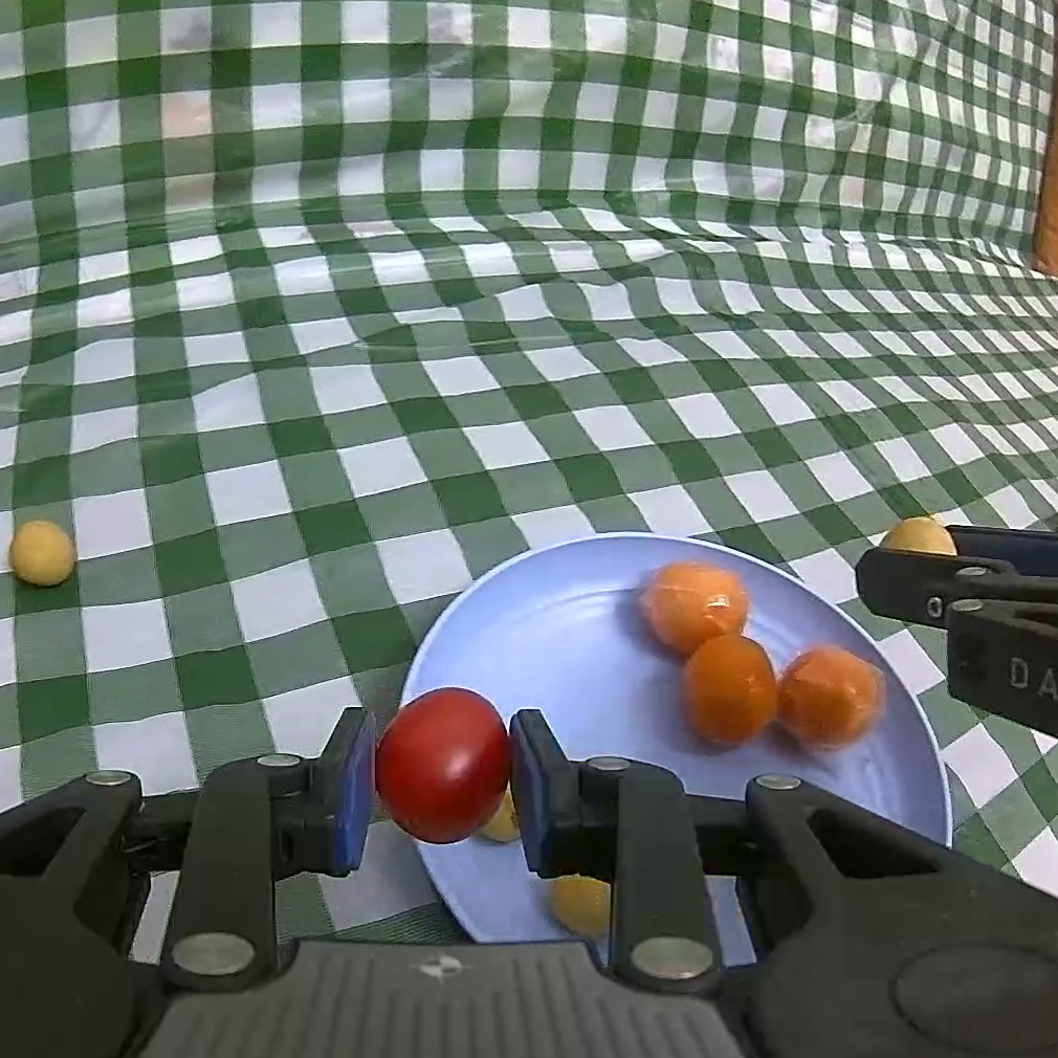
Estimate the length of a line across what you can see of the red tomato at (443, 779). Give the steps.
Real size ~ 3.1 cm
Opposite edges: (443, 687), (443, 843)
Size in the image = 843 - 687 = 156 px
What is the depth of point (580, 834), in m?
0.097
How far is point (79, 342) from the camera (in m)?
0.389
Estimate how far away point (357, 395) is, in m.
0.383
